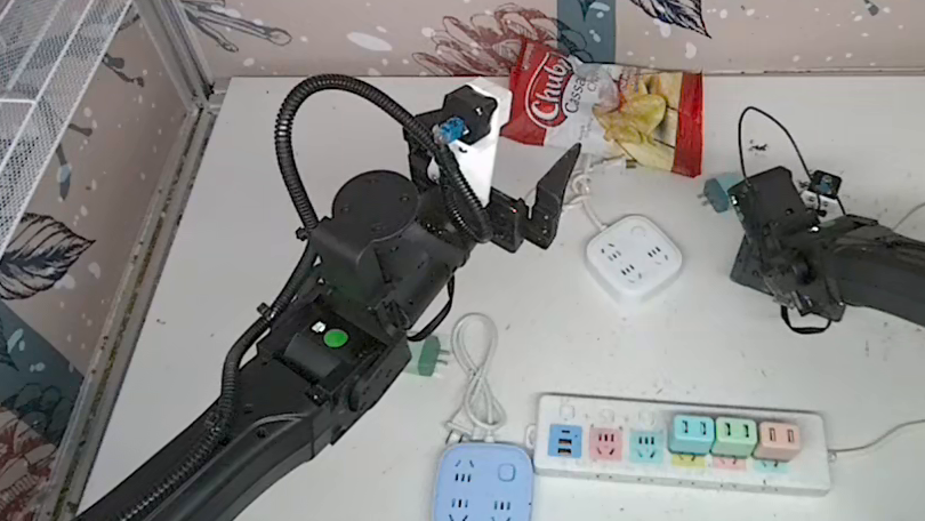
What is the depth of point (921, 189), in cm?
110.4
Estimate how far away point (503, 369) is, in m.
0.95
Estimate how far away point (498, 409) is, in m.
0.91
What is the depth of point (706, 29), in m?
1.23
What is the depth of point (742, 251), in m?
0.94
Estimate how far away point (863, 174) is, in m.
1.12
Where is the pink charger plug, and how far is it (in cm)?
(779, 440), 81.8 cm
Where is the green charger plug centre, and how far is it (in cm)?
(734, 438), 82.0 cm
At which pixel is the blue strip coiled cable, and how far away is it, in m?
(483, 409), 0.903 m
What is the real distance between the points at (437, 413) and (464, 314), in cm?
11.9
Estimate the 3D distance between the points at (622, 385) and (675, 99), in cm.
41.5
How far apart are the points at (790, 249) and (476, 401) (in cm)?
39.4
